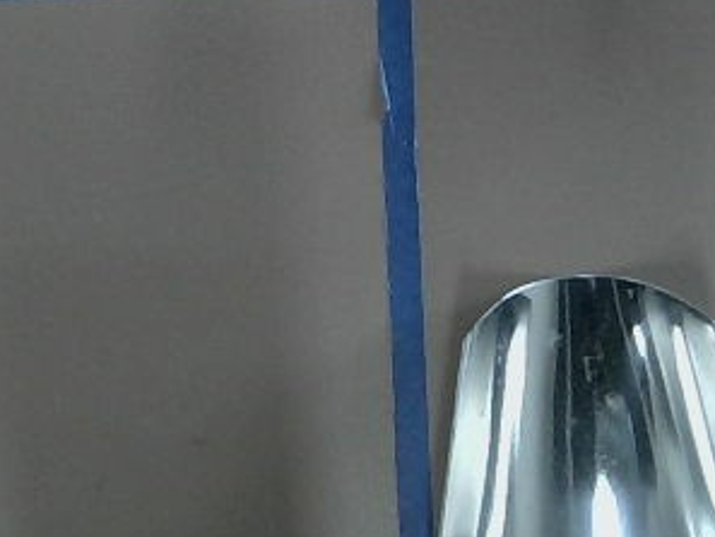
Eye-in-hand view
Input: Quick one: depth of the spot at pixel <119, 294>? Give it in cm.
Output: Looks like 33.0 centimetres.
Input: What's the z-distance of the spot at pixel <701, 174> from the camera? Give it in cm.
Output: Looks like 31.7 centimetres.
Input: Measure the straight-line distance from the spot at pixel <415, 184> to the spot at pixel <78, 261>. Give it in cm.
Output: 10.2 centimetres or so.
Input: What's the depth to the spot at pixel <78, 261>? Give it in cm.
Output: Roughly 33.0 centimetres from the viewpoint.
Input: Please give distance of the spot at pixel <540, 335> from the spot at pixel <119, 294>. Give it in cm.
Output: They're about 12.3 centimetres apart.
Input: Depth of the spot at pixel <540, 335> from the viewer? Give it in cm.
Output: 31.4 centimetres or so.
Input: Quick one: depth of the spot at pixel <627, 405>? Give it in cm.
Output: It's 31.0 centimetres away.
